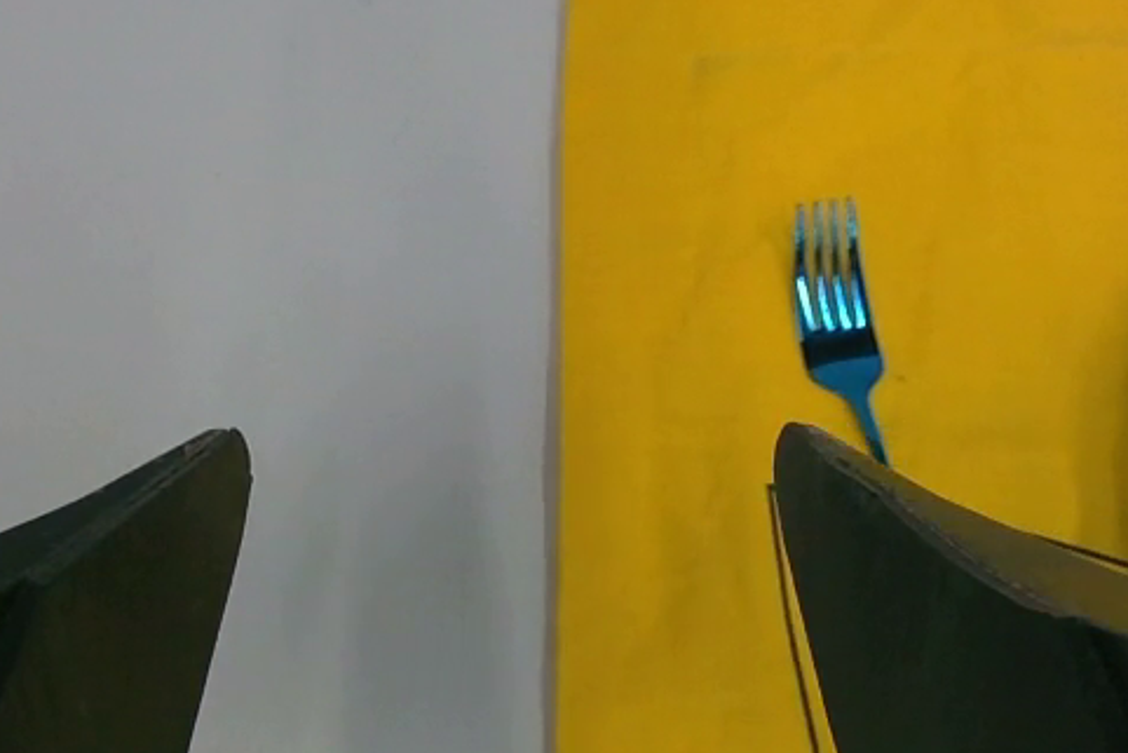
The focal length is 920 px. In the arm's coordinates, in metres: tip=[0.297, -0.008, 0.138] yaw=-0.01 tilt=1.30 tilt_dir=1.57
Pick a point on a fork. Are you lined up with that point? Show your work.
Fork: pixel (838, 313)
Where the gripper would land if lowered straight down: (519, 576)
Gap right in the image ≈ 0.098 m
Gap up in the image ≈ 0.078 m
Image right, in the arm's axes = (cos(yaw), sin(yaw)) = (cos(-0.01), sin(-0.01)) = (1.000, -0.010)
Image up, in the arm's axes = (-sin(yaw), cos(yaw)) = (0.010, 1.000)
Move = gap right × image right + gap up × image up = 0.098 × (1.000, -0.010) + 0.078 × (0.010, 1.000) = (0.099, 0.077) m
Target = tip + move = (0.297, -0.008) + (0.099, 0.077) = (0.396, 0.069) m
Length of the move = √(0.099² + 0.077²) = 0.125 m
Lined up (within 0.02 m)? 0.125 ≥ 0.02, so no
